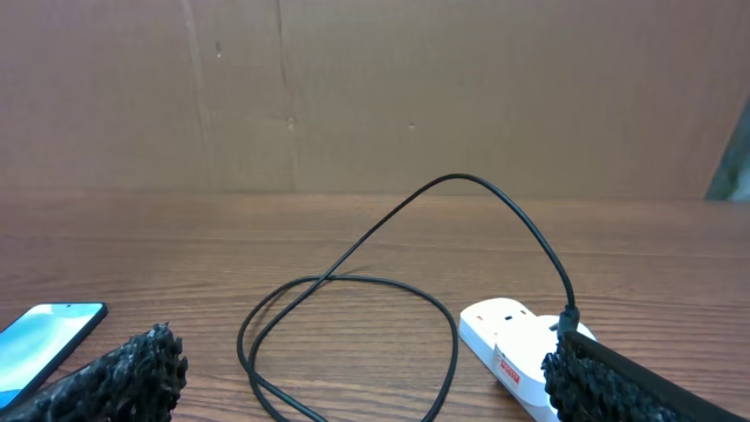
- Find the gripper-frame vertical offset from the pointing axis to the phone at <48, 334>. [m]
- 0.174m down
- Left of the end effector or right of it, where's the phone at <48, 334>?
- left
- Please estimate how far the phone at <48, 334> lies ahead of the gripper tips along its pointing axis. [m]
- 0.190m
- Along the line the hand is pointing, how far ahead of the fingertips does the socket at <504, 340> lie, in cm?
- 13.9cm
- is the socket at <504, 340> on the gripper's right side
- yes
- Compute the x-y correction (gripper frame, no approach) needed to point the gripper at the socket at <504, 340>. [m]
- 0.095m right; 0.129m down
